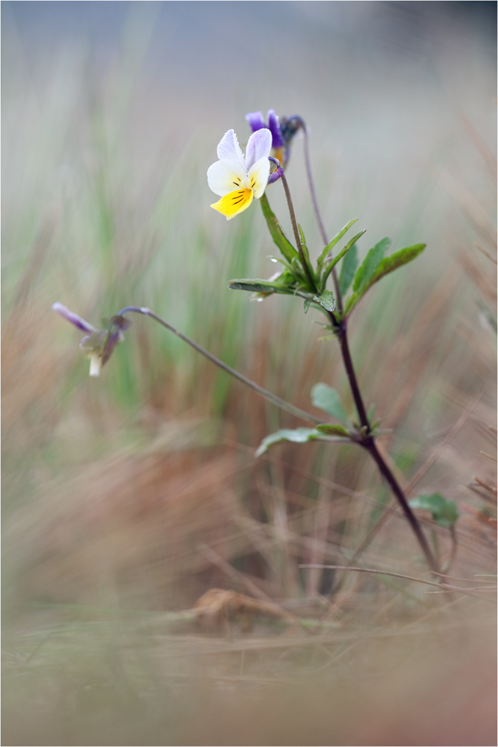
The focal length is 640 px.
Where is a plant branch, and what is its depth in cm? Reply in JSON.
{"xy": [355, 384], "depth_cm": 13.7}
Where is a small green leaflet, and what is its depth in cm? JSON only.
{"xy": [293, 438], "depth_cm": 14.0}
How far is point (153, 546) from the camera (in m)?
0.183
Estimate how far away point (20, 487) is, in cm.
16.0
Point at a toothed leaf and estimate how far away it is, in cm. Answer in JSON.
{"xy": [370, 265], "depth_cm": 13.8}
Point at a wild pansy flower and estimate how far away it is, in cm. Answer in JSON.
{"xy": [240, 172], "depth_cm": 12.4}
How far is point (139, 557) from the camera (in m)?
0.180
